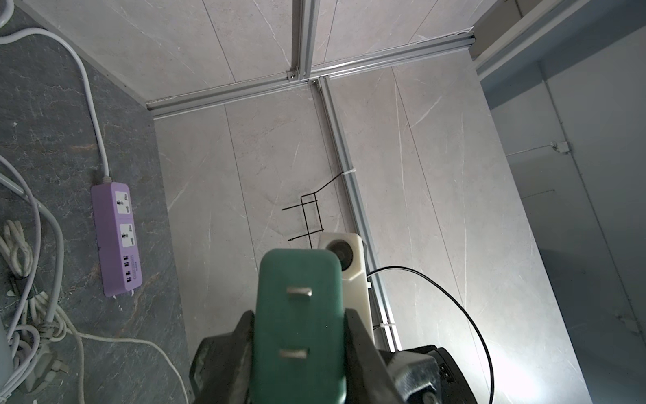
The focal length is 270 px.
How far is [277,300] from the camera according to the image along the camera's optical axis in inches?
3.25

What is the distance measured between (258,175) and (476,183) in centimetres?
61.0

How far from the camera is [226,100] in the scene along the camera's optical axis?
726 mm

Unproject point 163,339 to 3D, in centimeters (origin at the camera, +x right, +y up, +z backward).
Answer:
(-30.8, -24.7, -52.6)

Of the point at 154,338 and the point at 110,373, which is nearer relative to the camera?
the point at 110,373

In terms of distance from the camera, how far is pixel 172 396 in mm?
527

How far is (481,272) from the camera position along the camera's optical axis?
78.2 cm

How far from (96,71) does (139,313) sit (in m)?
0.410

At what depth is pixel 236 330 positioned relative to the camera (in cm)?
8.4

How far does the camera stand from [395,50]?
30.47 inches

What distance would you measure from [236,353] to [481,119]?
927mm

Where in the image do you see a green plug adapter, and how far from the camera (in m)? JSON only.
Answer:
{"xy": [300, 280], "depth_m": 0.084}

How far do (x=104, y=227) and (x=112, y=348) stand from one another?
16.2 centimetres

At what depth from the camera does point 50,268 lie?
0.993 ft

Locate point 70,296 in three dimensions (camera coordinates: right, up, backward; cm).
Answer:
(-31.4, -11.0, -32.5)

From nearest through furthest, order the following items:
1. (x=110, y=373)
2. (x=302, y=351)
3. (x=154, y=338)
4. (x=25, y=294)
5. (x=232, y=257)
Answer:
(x=302, y=351) → (x=25, y=294) → (x=110, y=373) → (x=154, y=338) → (x=232, y=257)

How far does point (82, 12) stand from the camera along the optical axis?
379 millimetres

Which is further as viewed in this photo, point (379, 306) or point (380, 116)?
point (380, 116)
